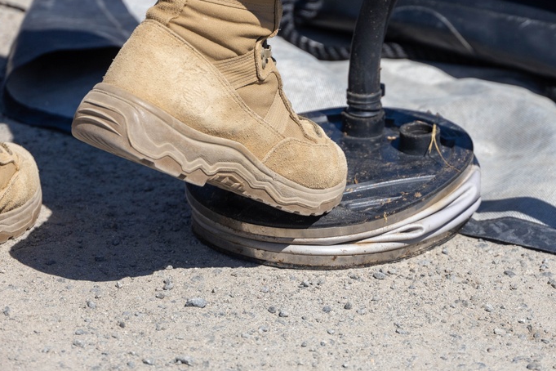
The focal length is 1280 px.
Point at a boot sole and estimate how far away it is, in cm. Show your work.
Location: (188, 152)
Endpoints: (80, 108), (330, 208)
Span in pixels = √((330 - 80)² + (208 - 108)²) = 269 px
True span ≈ 26.8 cm
Distance = focal length · true span / span in pixels = 1280 · 26.8 / 269 = 127.5 cm
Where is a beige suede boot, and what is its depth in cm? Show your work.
Location: (212, 92)
Endpoints: (151, 9), (300, 212)
Span in pixels = √((300 - 151)² + (212 - 9)²) = 252 px
True span ≈ 25.6 cm
Distance = focal length · true span / span in pixels = 1280 · 25.6 / 252 = 130.0 cm
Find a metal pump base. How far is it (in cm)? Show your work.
Location: (372, 204)
Endpoints: (203, 241), (478, 167)
Span in pixels = √((478 - 203)² + (241 - 167)²) = 285 px
True span ≈ 32.5 cm
Distance = focal length · true span / span in pixels = 1280 · 32.5 / 285 = 146.0 cm
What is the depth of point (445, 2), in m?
1.985
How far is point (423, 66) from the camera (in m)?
2.054
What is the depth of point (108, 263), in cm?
143.6
